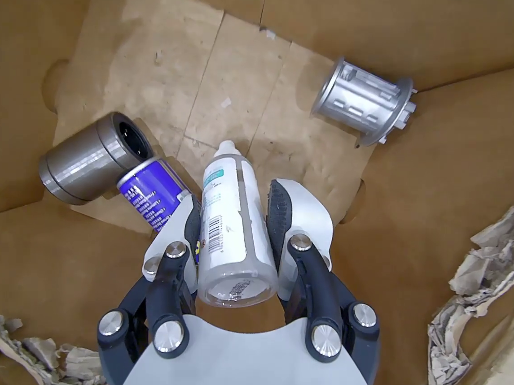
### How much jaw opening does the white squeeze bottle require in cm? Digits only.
3.1

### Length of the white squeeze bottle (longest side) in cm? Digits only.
9.4

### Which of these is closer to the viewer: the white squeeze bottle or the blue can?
white squeeze bottle

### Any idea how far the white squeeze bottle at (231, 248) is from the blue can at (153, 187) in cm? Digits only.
10.0

